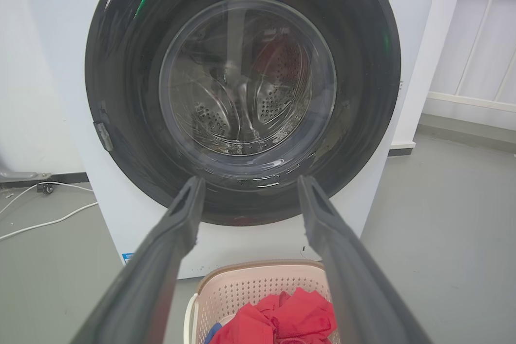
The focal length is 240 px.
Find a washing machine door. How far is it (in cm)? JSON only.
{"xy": [120, 122], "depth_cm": 37.4}
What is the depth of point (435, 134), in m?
1.572
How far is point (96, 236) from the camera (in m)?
0.803
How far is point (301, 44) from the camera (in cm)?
40.0
